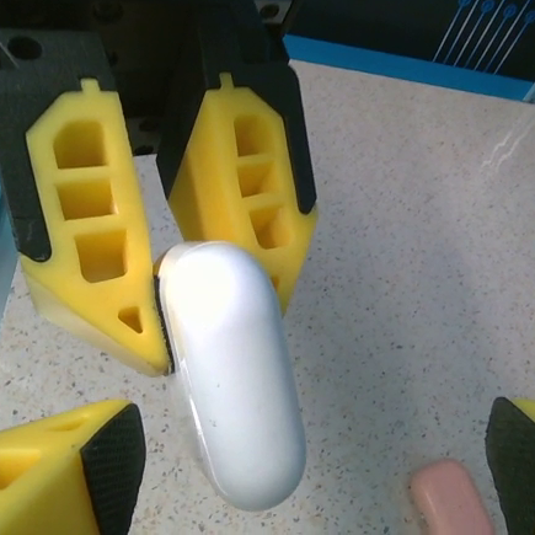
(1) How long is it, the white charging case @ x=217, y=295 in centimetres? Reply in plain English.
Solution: Approximately 5.6 centimetres.
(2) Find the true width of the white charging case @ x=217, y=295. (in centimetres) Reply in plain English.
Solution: Around 2.3 centimetres, I'd say.
